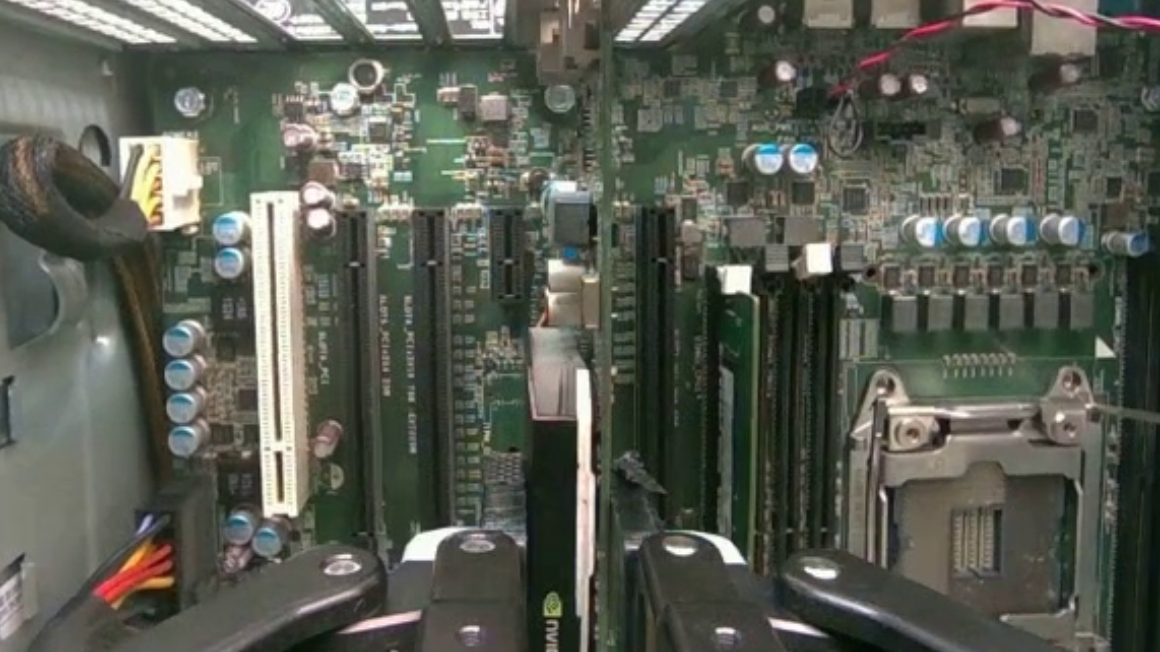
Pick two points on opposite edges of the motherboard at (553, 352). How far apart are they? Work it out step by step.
Real size ≈ 27.1 cm
Endpoints: (168, 382), (1122, 309)
Size in pixels = √((1122 - 168)² + (382 - 309)²) = 957 px
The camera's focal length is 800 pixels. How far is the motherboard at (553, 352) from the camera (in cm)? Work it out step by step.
Depth = focal length · real size / size in pixels = 800 · 27.1 / 957 = 22.7 cm
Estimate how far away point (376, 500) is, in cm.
22.4
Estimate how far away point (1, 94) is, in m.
0.162
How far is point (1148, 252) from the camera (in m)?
0.227
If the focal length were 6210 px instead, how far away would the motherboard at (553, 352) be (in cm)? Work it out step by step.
Depth = focal length · real size / size in pixels = 6210 · 27.1 / 957 = 175.9 cm
